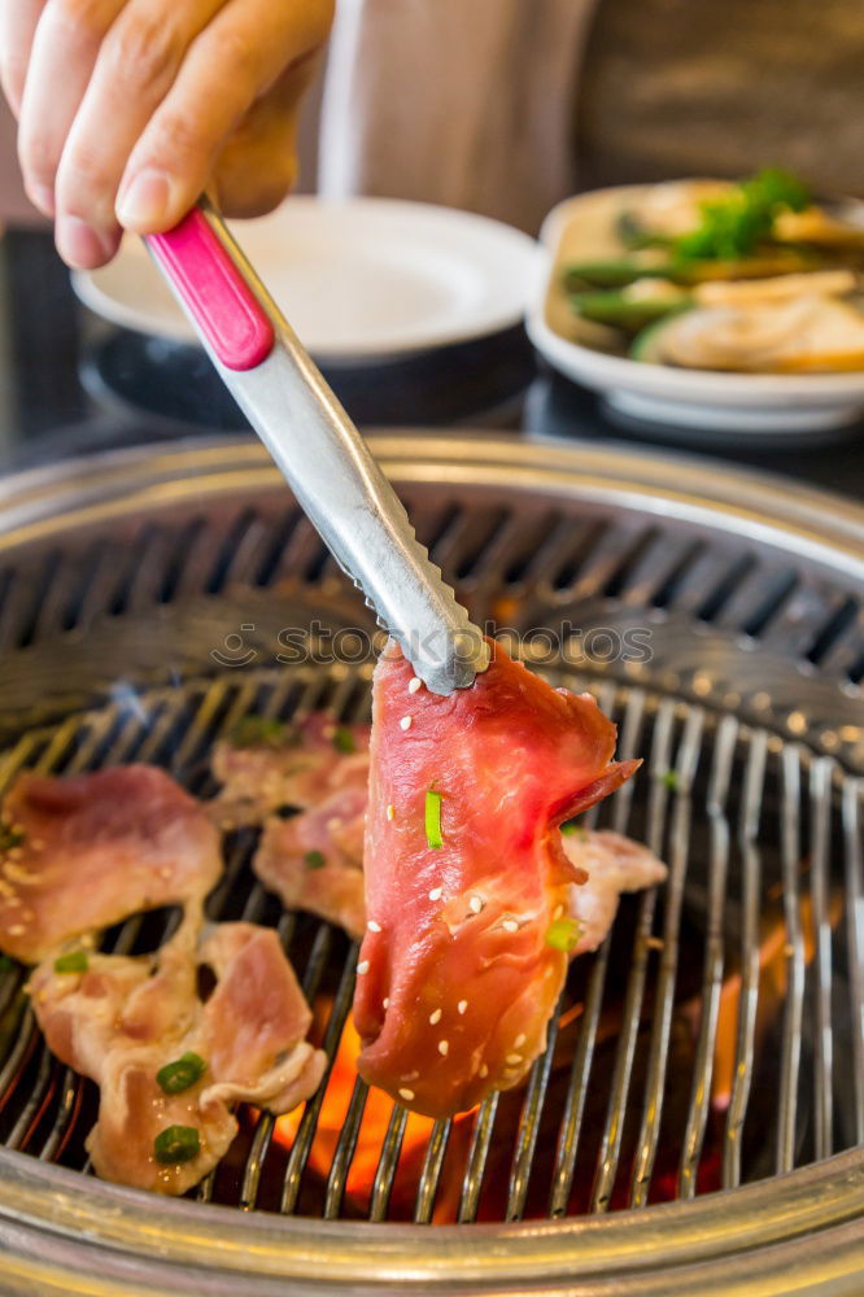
need width of the pink tongs handle
[m] Answer: 0.017 m
need width of the tongs
[m] Answer: 0.021 m
Compute the depth of the tongs in camera coordinates. [m] Answer: 0.462 m
From where the camera stands, is the green vegetable at (742,218) or the pink tongs handle closer? Answer: the pink tongs handle
how long the meat on grill at (471,883) in real life
[m] Answer: 0.119 m
Is the meat on grill at (471,883) nearer to the camera than the white plate at (349,278), or the other way round? Answer: the meat on grill
